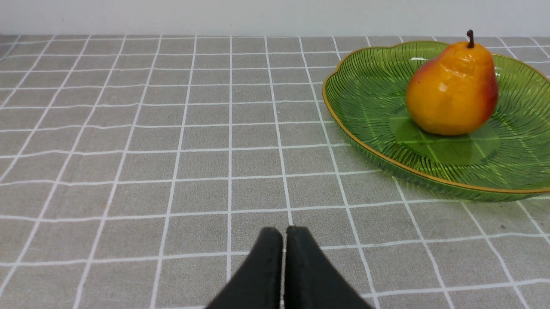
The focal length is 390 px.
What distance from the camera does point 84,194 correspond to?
314 millimetres

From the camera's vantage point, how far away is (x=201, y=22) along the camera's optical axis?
0.521 m

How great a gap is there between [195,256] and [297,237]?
0.186 meters

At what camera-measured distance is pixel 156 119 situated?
15.38 inches

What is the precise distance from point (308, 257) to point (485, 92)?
30.3cm

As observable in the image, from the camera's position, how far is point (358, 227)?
298 mm

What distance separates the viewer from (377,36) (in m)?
0.548

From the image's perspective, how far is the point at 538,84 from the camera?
15.62 inches

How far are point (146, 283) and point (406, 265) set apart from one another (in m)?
0.179

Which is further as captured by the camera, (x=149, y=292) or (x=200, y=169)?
(x=200, y=169)

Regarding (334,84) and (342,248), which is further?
(334,84)

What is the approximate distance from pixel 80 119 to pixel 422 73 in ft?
1.087

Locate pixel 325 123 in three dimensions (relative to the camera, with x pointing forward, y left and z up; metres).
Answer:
(0.395, -0.049, 0.037)

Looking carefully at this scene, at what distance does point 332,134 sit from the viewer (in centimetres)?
38.1

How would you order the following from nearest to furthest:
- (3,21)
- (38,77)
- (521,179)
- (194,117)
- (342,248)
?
(342,248)
(521,179)
(194,117)
(38,77)
(3,21)

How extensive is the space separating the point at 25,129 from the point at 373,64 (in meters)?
0.367

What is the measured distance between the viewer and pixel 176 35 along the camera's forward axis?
52.9 centimetres

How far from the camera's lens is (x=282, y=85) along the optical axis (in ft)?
1.463

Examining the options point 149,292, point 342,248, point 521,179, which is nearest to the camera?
point 149,292

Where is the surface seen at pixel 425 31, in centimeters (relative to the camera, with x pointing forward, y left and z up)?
(55.2, -21.1, 18.2)

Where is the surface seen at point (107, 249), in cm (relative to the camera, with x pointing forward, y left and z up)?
(27.7, 12.0, -6.4)

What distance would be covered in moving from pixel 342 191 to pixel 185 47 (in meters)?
0.304

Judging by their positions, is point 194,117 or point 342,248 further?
point 194,117
